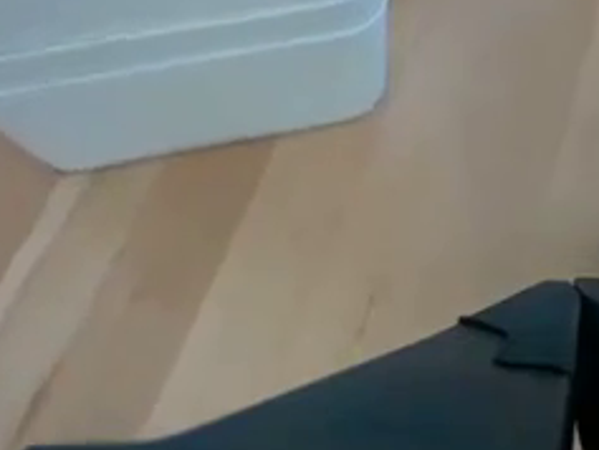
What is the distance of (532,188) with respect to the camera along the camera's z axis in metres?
0.405

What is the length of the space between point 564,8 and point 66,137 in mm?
271

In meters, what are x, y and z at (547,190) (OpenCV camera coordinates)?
(0.125, -0.017, 0.403)

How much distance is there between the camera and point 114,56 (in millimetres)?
361

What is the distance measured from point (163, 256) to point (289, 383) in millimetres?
90

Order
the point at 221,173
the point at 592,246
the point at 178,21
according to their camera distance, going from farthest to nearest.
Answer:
the point at 221,173 → the point at 592,246 → the point at 178,21

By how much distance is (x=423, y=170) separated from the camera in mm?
419

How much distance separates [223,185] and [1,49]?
0.124 metres

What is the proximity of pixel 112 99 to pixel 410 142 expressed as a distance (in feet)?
0.471

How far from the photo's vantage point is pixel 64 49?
1.162ft

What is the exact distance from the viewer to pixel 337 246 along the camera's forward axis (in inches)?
16.08

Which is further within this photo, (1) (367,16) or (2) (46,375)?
(2) (46,375)

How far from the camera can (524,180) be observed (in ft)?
1.335

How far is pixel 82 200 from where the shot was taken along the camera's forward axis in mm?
441

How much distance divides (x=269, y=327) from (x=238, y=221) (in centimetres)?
5.8

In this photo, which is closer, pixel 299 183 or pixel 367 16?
pixel 367 16

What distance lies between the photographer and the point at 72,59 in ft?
1.180

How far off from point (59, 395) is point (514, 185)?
231mm

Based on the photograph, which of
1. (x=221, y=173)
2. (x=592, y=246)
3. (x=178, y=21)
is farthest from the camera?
(x=221, y=173)

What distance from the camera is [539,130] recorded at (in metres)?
0.418

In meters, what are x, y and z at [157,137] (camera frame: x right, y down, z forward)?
(-0.066, -0.043, 0.423)

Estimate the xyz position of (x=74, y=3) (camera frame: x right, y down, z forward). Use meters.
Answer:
(-0.082, -0.083, 0.330)

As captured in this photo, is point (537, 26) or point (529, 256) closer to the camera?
point (529, 256)
